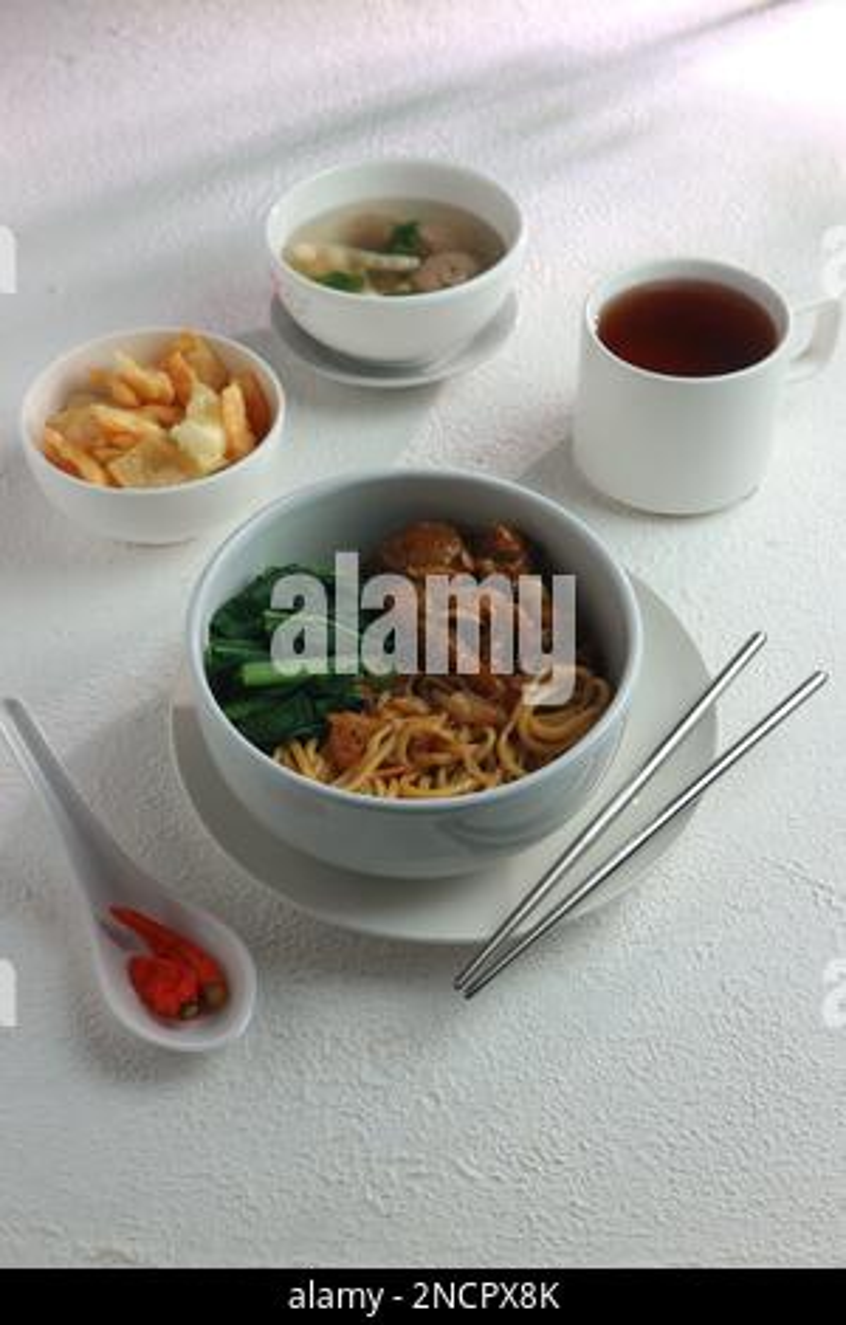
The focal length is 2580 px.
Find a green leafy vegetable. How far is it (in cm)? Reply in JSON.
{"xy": [274, 683], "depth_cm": 99.3}
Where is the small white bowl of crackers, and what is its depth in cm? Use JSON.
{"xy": [153, 432], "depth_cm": 113.7}
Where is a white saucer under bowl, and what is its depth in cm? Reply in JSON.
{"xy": [500, 880], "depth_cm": 97.5}
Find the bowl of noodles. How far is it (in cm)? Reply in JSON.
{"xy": [413, 669], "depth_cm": 102.6}
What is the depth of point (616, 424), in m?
1.149
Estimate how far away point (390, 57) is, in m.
1.509
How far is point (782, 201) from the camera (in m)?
1.378
